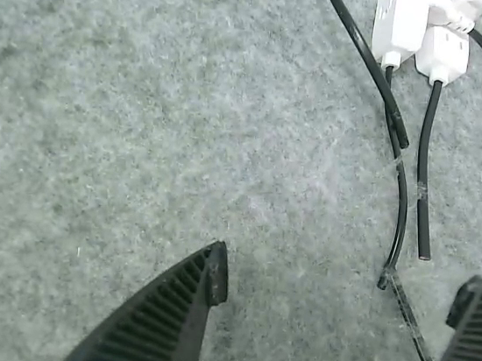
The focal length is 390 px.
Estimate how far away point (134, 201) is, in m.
0.155
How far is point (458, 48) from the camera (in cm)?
23.8
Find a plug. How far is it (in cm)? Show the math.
Position in the image: (443, 56)
Edges: (442, 26), (442, 81)
Size in the image = 81 - 26 = 55 px
Physical size ≈ 3.3 cm
Distance from the camera = focal length · physical size / size in the image = 390 · 3.3 / 55 = 23.4 cm
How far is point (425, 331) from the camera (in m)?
0.187
